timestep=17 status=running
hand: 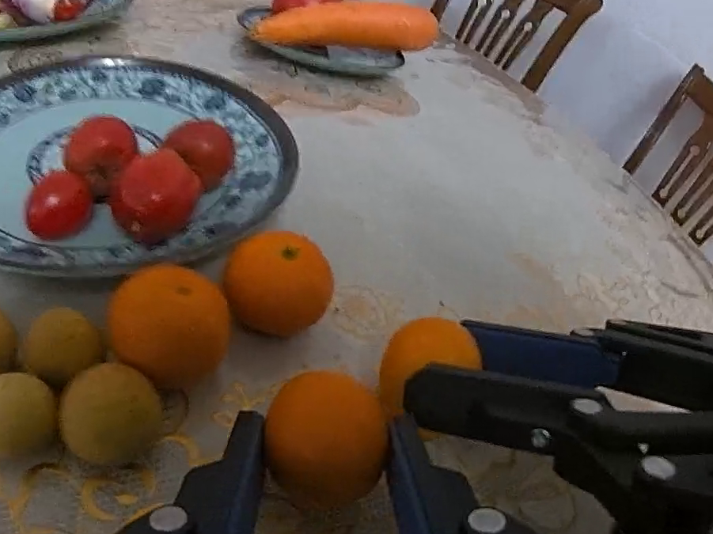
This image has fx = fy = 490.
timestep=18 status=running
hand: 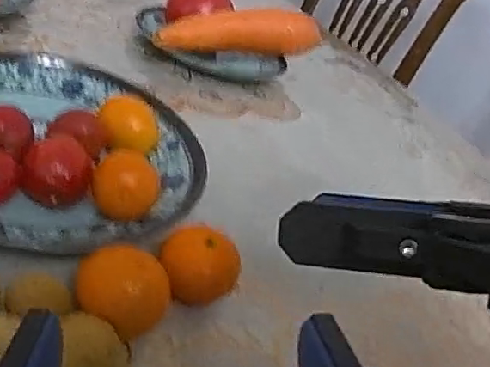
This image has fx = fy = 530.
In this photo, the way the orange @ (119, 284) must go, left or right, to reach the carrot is right.
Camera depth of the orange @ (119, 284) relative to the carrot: closer.
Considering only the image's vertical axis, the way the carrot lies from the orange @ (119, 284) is up.
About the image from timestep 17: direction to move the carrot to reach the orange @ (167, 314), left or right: left
